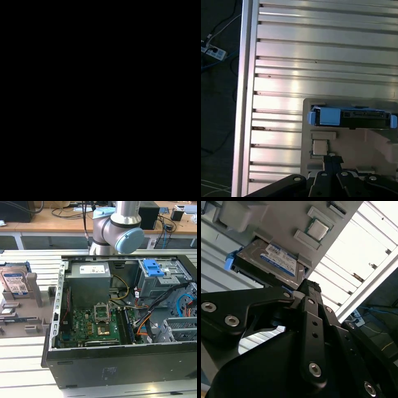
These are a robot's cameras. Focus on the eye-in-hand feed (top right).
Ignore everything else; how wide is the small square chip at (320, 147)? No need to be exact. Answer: 33 mm.
